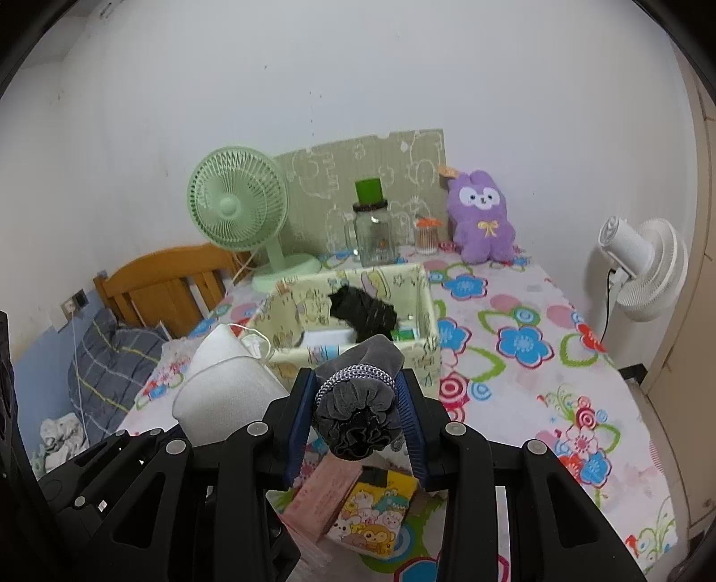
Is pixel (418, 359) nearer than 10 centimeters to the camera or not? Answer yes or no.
No.

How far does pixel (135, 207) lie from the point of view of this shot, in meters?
About 0.700 meters.

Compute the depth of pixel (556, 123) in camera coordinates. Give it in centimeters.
About 43.2 centimeters.

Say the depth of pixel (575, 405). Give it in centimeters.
About 21.0 centimeters.

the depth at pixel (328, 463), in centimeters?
About 22.4 centimeters.

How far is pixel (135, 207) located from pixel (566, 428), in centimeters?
About 121.6 centimeters.

